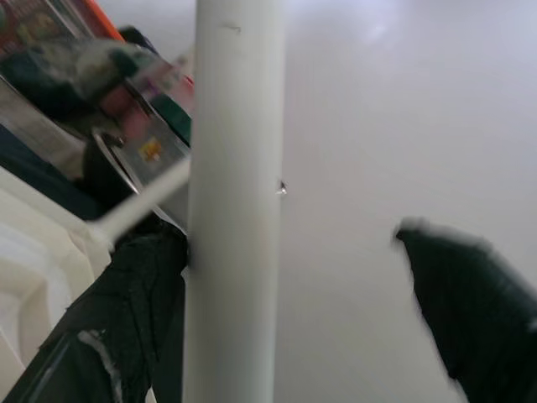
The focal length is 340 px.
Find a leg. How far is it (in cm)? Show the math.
Position in the image: (235, 202)
Edge pixels: (189, 199), (279, 203)
Apparent span = sqrt((279 - 189)**2 + (203 - 199)**2) = 90 px
Actual span ~ 2.7 cm
Distance from the camera = focal length * actual span / apparent span = 340 * 2.7 / 90 = 10.2 cm
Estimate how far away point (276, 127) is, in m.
0.10
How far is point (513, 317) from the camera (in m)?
0.06
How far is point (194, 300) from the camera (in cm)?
9.9
